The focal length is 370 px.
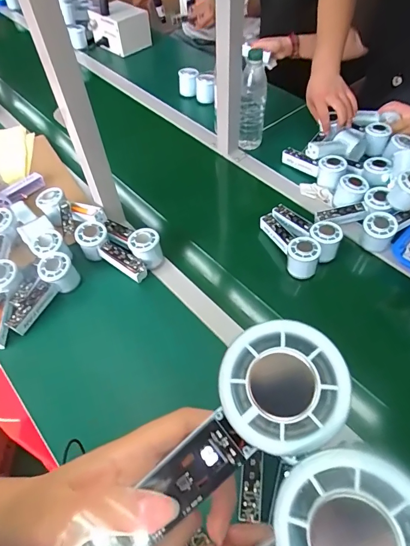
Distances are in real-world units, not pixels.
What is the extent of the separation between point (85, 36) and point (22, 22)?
0.439m

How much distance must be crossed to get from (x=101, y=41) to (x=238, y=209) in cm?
74.6

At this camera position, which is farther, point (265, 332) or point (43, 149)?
point (43, 149)

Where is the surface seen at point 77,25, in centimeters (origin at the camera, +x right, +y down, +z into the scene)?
(-43.7, -84.5, 125.7)

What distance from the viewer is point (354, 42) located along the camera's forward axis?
1.048 metres

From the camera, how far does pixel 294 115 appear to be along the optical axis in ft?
3.305

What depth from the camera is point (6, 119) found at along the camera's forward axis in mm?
1033

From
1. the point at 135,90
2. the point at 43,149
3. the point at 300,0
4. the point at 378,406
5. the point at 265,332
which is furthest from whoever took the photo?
the point at 300,0

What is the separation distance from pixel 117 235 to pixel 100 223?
0.131 ft

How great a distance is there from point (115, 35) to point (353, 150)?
2.822 ft

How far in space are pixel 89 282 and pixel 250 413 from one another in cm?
57.3

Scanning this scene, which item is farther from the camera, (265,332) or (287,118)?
(287,118)

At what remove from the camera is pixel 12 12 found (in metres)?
1.472

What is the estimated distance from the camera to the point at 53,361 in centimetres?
65.3

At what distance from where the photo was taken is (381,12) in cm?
101.5

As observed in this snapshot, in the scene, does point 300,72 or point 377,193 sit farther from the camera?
point 300,72

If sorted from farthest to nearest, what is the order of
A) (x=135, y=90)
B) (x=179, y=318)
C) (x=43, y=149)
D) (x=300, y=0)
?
(x=300, y=0) → (x=135, y=90) → (x=43, y=149) → (x=179, y=318)

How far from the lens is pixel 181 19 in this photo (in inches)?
56.31

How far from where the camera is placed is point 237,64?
2.526 feet

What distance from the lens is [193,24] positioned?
141.0 centimetres

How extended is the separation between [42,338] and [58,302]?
0.223 feet

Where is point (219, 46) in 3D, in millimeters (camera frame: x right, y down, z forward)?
(31, -467, 758)

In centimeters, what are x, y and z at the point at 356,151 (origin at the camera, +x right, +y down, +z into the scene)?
(34.5, -27.7, 83.7)
